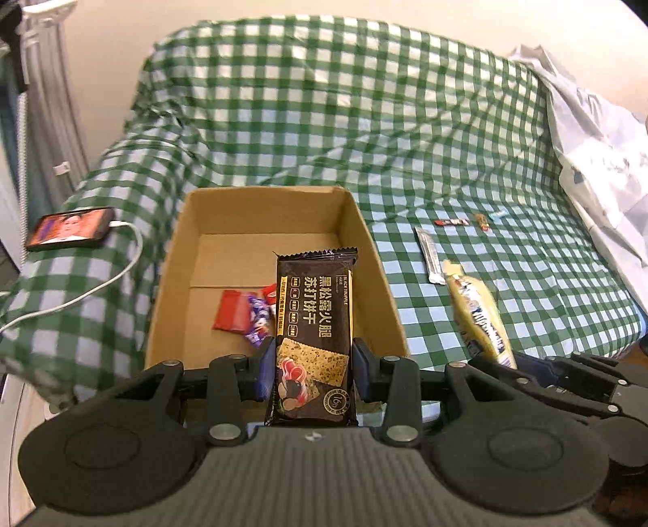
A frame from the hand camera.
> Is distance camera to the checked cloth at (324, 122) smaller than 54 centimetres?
No.
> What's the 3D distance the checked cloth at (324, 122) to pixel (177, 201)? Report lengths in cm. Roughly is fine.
40 centimetres.
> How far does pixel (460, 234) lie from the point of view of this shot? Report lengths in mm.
651 millimetres.
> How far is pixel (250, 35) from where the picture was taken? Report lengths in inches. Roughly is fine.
22 inches.
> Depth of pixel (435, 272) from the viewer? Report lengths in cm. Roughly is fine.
55 centimetres.
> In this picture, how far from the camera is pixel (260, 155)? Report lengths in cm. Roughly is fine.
71 centimetres.
